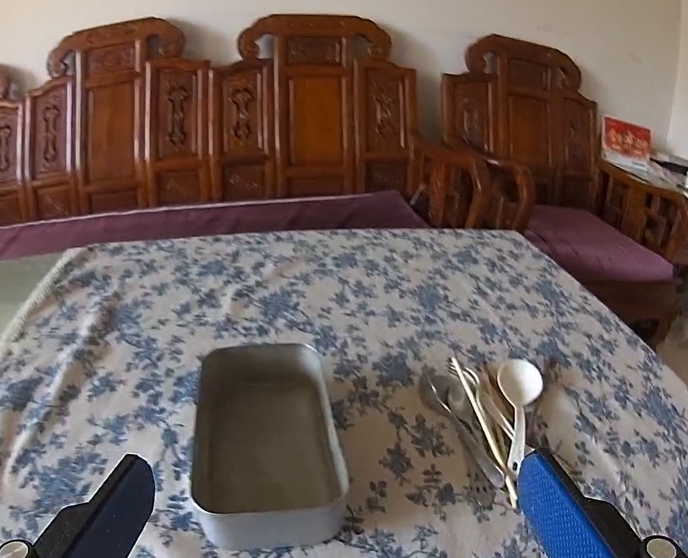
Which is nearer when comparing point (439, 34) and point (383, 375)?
point (383, 375)

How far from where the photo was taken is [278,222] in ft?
4.155

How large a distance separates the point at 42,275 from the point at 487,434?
0.788 metres

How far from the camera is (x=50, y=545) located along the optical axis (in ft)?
0.208

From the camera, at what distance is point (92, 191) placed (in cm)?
137.6

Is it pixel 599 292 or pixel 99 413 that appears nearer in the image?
pixel 99 413

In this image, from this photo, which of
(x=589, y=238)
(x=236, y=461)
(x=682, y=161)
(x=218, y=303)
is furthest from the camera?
(x=682, y=161)

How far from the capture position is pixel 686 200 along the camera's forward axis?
3.735 ft

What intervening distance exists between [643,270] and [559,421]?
3.191ft

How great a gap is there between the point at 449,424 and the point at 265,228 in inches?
35.35

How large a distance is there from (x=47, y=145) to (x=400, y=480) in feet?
5.243

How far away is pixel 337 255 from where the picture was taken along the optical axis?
0.804 metres

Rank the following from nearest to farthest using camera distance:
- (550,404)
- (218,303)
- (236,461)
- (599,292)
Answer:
(236,461) < (550,404) < (218,303) < (599,292)

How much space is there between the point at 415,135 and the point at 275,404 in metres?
1.258

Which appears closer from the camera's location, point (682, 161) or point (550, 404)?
point (550, 404)

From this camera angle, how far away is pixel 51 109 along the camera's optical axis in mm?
1283

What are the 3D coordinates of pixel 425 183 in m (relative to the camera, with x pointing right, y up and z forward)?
(0.258, 0.307, 1.395)

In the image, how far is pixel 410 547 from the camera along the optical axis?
12.26 inches

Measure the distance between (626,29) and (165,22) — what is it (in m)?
1.872

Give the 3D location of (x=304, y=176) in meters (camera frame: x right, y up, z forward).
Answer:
(-0.132, 0.347, 1.489)

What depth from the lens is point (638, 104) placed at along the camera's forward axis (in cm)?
164.9

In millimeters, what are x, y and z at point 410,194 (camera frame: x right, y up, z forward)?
(225, 292, 1514)

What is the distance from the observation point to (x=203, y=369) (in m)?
0.427
